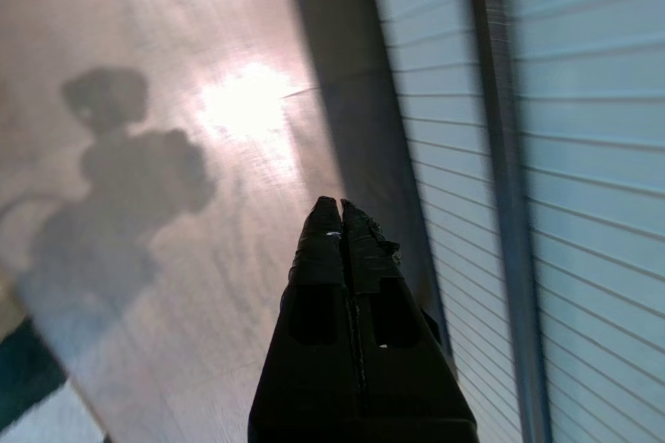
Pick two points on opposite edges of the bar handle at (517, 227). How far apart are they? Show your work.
True size ≈ 2.1 cm
Opposite edges: (498, 230), (531, 226)
Size in the image = √((531 − 498)² + (230 − 226)²) = 33 px
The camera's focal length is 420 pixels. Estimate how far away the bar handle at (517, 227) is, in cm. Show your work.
Depth = focal length × true size ÷ size in the image = 420 × 2.1 ÷ 33 = 26.7 cm
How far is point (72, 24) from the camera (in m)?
0.408
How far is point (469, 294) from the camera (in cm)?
38.9
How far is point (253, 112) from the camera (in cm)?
47.2
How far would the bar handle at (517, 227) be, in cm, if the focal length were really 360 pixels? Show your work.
Depth = focal length × true size ÷ size in the image = 360 × 2.1 ÷ 33 = 22.9 cm
